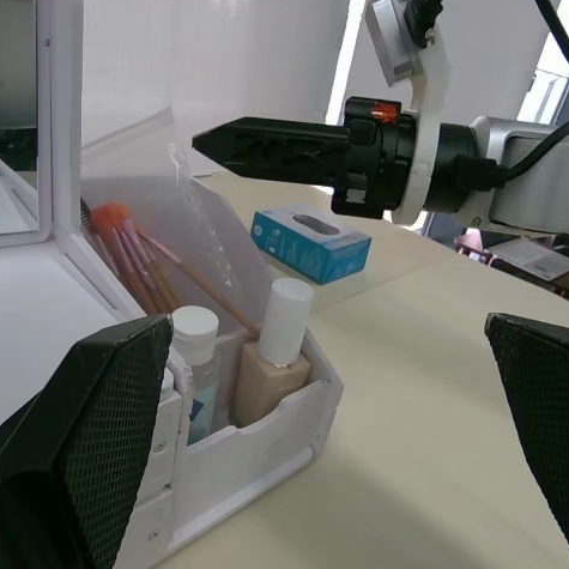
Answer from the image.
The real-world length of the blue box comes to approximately 14.1 centimeters.
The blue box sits 52.7 centimeters from the camera.
